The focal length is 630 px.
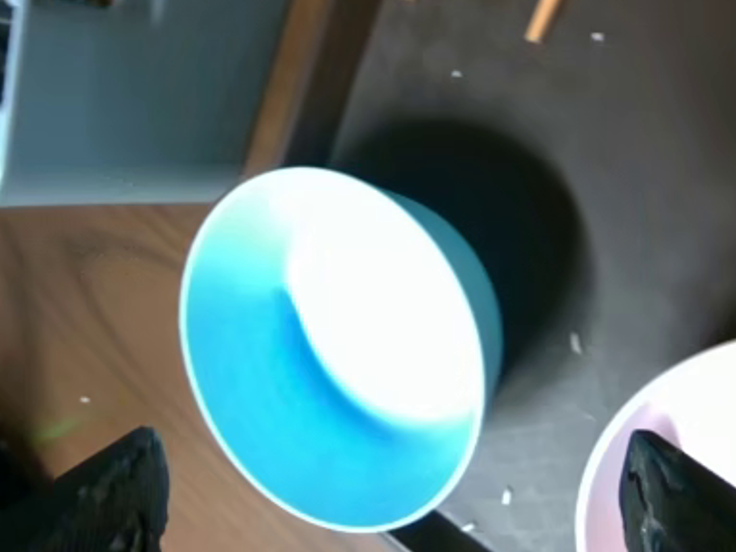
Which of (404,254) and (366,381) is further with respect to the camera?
(366,381)

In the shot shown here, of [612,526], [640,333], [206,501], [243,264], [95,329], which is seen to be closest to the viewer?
[612,526]

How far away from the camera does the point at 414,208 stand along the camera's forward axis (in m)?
0.19

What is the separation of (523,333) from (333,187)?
81 mm

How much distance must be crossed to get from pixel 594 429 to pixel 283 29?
0.19 metres

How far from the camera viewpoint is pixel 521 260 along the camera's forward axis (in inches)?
8.16

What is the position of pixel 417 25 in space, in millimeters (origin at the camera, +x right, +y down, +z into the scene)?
(17, -86, 211)

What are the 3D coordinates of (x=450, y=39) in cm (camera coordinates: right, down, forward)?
(2.8, -7.9, 20.6)

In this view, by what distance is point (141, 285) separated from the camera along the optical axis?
319 millimetres

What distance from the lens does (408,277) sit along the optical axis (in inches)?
9.06

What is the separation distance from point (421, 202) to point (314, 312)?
0.07 meters

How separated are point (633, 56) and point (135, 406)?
0.29 metres

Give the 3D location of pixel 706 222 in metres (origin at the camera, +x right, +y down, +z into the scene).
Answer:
(0.097, -0.016, 0.176)

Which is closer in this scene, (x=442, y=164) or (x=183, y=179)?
(x=442, y=164)

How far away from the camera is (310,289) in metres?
0.26

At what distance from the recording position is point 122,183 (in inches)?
8.97

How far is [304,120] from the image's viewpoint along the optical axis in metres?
0.24

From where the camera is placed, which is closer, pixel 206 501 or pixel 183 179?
pixel 183 179

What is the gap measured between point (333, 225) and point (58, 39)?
4.27 inches

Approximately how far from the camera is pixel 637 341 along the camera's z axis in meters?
0.19

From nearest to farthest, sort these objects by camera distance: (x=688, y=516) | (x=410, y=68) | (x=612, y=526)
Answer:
(x=688, y=516), (x=612, y=526), (x=410, y=68)

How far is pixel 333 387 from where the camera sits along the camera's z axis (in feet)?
0.84

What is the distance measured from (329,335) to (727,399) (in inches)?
5.63
